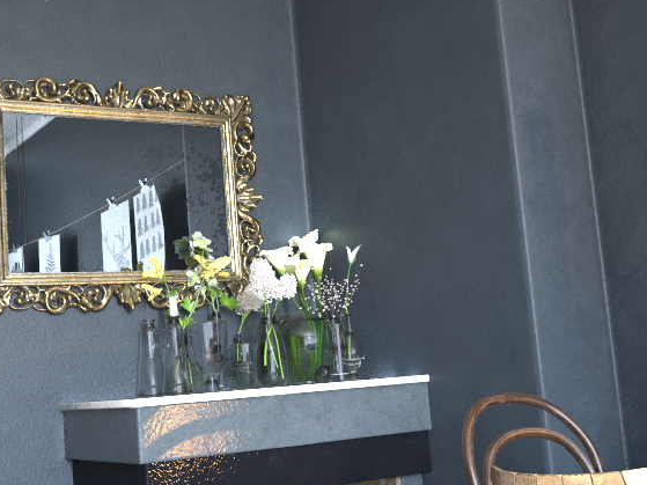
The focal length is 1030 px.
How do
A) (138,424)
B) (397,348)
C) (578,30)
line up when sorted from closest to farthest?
1. (138,424)
2. (578,30)
3. (397,348)

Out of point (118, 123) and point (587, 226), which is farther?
point (118, 123)

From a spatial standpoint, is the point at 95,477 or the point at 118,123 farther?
the point at 118,123

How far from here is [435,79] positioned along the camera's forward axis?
10.6 ft

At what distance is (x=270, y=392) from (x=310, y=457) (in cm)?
24

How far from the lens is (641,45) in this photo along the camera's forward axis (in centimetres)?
294

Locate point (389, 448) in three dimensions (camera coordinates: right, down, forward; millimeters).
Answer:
(202, 633, 3167)

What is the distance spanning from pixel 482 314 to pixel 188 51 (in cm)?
145

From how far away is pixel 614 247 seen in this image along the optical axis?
3021mm

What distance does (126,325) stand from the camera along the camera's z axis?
133 inches

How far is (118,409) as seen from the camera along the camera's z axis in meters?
2.83

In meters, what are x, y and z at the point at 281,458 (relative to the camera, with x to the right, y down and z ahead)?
(-0.12, 0.62, 2.96)

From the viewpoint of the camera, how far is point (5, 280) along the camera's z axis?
3.15 m

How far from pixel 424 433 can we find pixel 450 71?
3.72 ft

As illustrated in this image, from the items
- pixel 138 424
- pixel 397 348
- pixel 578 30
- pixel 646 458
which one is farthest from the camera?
pixel 397 348

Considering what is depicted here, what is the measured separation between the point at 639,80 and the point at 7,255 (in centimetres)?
196

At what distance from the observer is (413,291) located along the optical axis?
3320mm

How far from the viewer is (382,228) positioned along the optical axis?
136 inches

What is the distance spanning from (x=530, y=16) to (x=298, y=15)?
1131 millimetres

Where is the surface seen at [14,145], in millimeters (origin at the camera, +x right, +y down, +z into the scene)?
(-988, -311, 3245)

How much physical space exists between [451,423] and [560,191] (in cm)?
78

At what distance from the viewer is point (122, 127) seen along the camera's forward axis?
346 centimetres
